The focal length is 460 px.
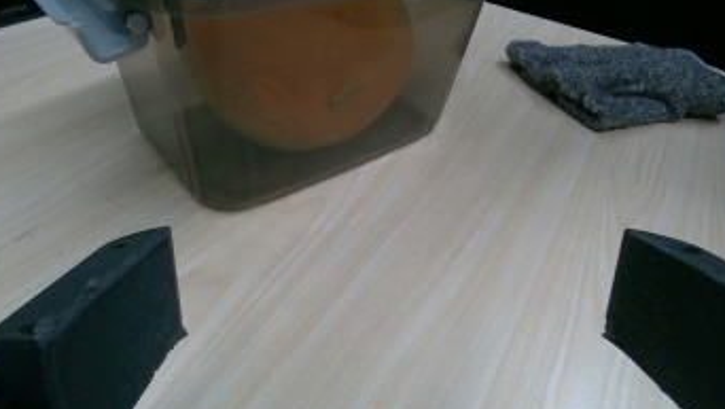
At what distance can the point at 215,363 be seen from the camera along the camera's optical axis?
199mm

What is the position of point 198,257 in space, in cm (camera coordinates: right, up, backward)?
(-8.7, -2.8, -24.2)

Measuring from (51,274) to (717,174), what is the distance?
1.476ft

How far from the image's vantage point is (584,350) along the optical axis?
0.738ft

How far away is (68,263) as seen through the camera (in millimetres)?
228

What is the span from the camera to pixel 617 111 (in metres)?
0.386

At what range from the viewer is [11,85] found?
0.344 m

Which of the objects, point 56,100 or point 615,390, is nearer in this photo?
point 615,390

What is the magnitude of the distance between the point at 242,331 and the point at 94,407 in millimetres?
154

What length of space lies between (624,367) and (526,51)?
31.0cm

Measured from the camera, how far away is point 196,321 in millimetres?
213

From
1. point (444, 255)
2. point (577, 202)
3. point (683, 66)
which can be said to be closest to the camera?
point (444, 255)

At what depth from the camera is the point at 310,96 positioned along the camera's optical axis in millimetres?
246

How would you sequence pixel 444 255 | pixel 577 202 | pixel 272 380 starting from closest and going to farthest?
pixel 272 380
pixel 444 255
pixel 577 202

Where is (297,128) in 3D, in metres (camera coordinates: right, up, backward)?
(-0.036, 0.042, -0.256)

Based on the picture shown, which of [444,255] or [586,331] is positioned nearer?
[586,331]

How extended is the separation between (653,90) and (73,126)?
46.5 cm

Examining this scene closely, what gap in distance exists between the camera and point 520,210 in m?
0.300

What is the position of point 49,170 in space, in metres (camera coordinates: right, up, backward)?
(-0.193, 0.021, -0.278)

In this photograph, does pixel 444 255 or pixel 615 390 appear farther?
pixel 444 255

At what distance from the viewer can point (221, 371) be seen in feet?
0.643

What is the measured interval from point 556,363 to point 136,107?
285 millimetres

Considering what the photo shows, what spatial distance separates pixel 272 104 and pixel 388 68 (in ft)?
0.253
